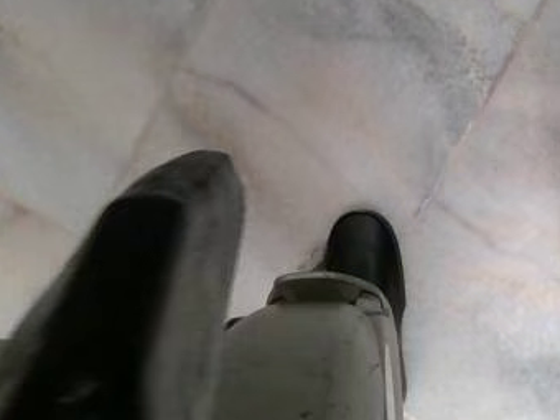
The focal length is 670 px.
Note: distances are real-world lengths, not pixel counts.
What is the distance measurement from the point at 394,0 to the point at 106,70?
0.296m

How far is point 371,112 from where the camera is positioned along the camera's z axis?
0.622 meters

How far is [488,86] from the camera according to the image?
0.597 m

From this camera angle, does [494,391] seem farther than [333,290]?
Yes

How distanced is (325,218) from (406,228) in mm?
78

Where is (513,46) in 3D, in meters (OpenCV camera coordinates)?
(0.218, -0.152, 0.589)

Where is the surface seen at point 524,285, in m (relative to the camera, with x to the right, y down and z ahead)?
(0.228, 0.070, 0.606)

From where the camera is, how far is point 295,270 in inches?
25.52

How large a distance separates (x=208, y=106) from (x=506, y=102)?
28.8 cm

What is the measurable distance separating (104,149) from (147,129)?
4.9 centimetres

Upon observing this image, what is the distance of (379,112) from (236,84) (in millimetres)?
143

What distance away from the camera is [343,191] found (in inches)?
24.98

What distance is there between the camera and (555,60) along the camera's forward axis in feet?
1.909

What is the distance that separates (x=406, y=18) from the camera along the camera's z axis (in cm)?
60.6

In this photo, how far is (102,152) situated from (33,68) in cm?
11.4

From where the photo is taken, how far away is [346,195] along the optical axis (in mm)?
634

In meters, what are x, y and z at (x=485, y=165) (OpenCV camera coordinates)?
(0.193, -0.042, 0.604)

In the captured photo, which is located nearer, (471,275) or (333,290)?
(333,290)

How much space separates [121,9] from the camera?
0.661 meters

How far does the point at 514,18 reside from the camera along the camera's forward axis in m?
0.585
